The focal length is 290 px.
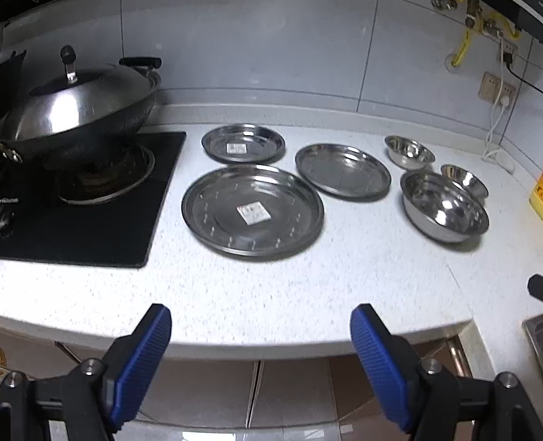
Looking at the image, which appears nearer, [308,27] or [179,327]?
[179,327]

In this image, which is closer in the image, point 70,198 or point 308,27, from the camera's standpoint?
point 70,198

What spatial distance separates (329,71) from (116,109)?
0.489 metres

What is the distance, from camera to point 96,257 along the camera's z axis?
328mm

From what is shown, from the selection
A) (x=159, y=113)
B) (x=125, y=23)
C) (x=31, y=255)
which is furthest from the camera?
(x=159, y=113)

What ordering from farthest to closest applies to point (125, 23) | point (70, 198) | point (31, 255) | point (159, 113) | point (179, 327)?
point (159, 113)
point (125, 23)
point (70, 198)
point (31, 255)
point (179, 327)

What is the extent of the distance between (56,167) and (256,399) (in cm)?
54.1

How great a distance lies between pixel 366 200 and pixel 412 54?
440mm

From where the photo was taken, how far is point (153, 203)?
420 mm

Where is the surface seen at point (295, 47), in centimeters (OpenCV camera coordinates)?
(5.6, -39.1, 57.8)

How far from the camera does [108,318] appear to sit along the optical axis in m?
0.272

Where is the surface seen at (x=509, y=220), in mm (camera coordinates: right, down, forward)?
(542, -3, 505)

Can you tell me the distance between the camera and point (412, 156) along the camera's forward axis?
24.43 inches

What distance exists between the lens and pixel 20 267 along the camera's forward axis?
11.68 inches

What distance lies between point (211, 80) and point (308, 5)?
28.5 cm

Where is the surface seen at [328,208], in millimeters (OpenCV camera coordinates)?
(90, -20, 457)

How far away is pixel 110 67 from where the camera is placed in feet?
1.270

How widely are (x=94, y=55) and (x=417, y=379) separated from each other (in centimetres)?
78.0

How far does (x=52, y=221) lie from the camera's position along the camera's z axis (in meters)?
0.365

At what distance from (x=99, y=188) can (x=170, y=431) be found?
813 mm

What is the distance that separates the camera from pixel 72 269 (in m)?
0.312

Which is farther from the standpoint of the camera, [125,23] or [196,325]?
[125,23]

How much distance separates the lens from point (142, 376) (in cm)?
7.7
